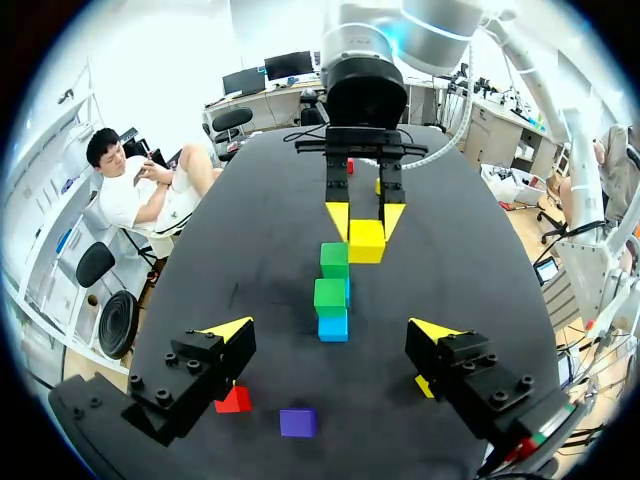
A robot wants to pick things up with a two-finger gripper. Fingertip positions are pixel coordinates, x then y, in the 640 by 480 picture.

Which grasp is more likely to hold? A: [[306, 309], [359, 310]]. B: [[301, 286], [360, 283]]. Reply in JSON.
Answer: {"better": "A", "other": "blocked"}

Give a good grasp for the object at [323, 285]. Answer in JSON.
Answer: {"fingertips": [[309, 314], [356, 311]]}

